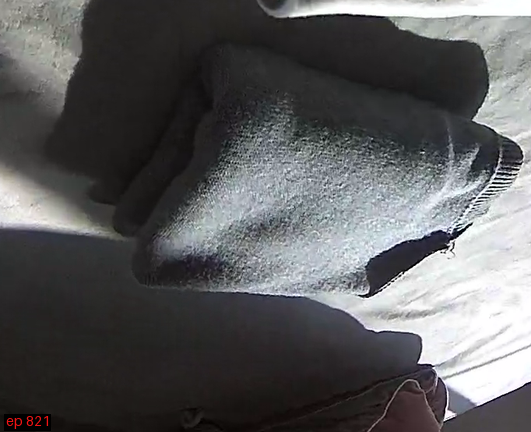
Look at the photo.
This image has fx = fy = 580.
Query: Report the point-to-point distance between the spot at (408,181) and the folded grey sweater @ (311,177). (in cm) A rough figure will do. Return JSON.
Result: {"value_cm": 5}
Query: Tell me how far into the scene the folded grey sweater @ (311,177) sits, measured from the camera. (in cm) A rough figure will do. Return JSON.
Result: {"value_cm": 27}
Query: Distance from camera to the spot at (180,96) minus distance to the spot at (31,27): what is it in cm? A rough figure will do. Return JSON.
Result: {"value_cm": 6}
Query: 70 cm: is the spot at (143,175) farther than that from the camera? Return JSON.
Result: {"value": false}
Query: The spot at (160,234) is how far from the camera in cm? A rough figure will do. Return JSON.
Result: {"value_cm": 28}
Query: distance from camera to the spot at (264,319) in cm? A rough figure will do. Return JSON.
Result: {"value_cm": 50}
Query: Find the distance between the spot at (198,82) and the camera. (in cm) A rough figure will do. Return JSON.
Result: {"value_cm": 26}
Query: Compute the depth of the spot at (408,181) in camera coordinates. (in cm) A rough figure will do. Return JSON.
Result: {"value_cm": 29}
